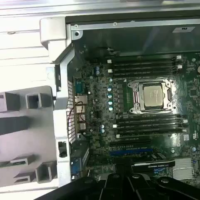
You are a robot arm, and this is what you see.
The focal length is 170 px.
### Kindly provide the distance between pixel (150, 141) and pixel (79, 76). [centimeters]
20.4 centimeters

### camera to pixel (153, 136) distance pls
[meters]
0.346 meters

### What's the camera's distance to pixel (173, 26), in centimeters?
22.0 centimeters

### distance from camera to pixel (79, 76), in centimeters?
34.3 centimeters

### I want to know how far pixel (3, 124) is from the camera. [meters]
0.288 meters

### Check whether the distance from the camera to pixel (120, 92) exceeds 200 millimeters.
Yes

